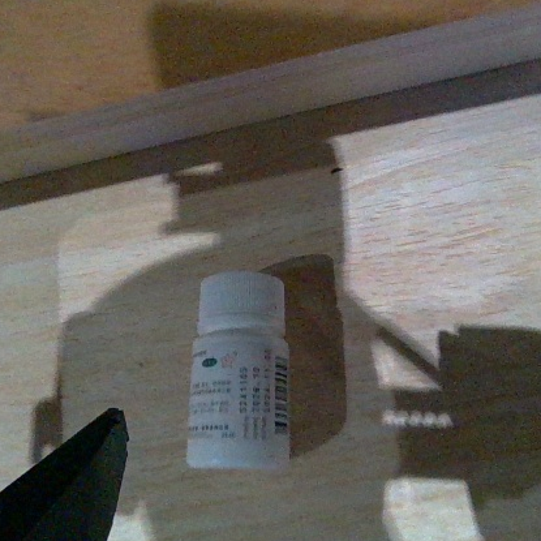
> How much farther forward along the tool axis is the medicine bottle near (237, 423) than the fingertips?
Still 35 millimetres.
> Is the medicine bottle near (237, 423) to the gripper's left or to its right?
I'm going with left.
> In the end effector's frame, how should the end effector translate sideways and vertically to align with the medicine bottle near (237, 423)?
Move 23 millimetres left and 30 millimetres down.
